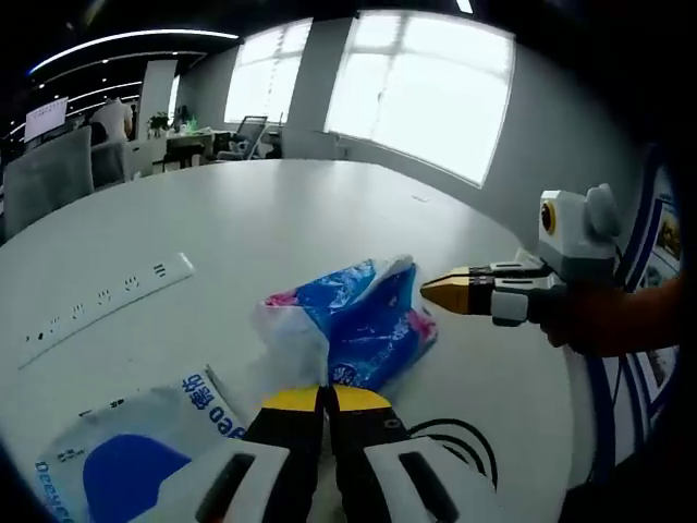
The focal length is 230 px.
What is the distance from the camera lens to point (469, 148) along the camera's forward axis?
1.49 meters

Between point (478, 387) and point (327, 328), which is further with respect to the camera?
point (478, 387)

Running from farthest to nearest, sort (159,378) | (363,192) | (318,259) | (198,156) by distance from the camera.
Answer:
(198,156) > (363,192) > (318,259) > (159,378)

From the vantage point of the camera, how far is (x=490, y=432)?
14.7 cm

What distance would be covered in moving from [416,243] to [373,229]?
9.0cm

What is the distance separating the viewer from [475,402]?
0.17m

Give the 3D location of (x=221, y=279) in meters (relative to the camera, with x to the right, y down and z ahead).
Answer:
(-0.137, 0.004, 0.247)

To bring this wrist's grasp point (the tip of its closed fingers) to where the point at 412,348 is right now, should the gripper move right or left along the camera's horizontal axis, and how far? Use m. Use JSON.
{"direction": "right", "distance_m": 0.049}

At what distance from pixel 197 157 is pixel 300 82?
1.60 meters

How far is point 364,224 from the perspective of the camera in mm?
443

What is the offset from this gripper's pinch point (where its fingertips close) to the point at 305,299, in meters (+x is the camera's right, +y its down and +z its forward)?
(-0.016, -0.038, 0.002)

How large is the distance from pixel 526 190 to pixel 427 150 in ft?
3.10

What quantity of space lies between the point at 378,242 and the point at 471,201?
1.71 m

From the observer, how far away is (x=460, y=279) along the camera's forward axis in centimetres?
16.2

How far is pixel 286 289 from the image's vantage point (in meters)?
0.26

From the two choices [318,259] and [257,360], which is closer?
[257,360]

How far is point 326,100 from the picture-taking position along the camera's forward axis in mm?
2096

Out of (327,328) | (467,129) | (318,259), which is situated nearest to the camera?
(327,328)

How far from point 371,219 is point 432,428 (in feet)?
1.33

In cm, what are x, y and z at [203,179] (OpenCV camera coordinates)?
(-38.7, -27.6, 53.6)

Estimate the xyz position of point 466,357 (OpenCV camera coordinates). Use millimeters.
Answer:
(146, 93, 222)

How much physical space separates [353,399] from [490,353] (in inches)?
9.27

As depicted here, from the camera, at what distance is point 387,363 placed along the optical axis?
4.85 inches

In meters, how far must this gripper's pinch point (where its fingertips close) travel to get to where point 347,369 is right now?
0.01

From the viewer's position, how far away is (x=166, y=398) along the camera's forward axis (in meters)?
0.12

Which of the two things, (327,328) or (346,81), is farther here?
(346,81)

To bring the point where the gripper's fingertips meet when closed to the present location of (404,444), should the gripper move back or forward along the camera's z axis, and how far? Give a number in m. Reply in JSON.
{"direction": "back", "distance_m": 0.067}
